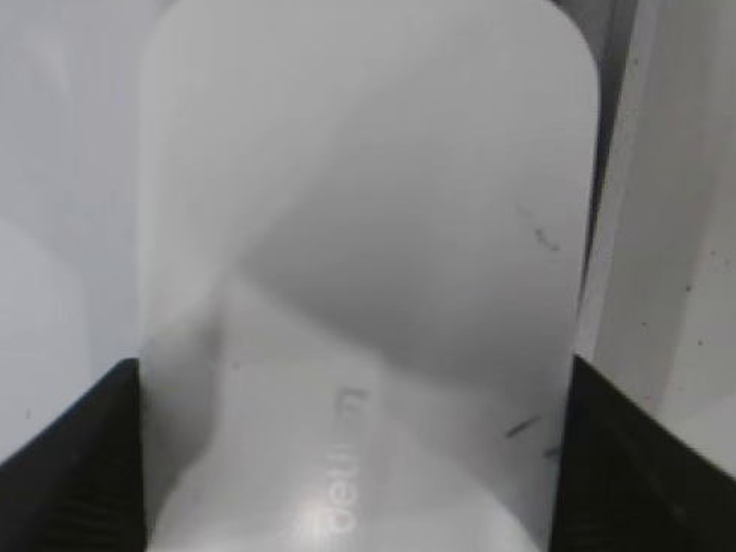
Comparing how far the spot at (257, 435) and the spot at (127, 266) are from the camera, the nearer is the spot at (257, 435).
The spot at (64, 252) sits 141 millimetres from the camera.
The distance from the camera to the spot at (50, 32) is 128 millimetres.
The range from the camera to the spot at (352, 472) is 104 millimetres.
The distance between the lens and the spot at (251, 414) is 102 millimetres.
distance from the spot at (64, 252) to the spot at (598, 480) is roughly 103 millimetres
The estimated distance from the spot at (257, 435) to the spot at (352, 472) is 14 millimetres.
